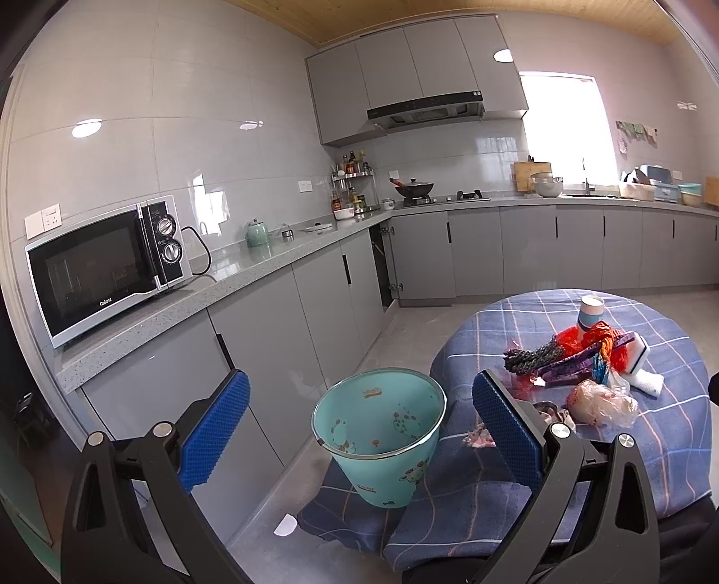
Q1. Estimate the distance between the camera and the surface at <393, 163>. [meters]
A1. Approx. 2.39 meters

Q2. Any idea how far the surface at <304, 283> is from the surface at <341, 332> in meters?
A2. Approx. 0.37 meters

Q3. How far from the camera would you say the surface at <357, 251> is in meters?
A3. Approx. 1.51 meters

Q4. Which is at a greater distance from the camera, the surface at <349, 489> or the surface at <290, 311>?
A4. The surface at <290, 311>

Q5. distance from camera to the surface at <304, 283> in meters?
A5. Approx. 1.05 meters

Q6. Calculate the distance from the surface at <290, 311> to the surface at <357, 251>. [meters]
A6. Approx. 0.66 meters

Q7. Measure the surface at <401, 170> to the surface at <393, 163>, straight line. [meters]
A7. Approx. 0.10 meters

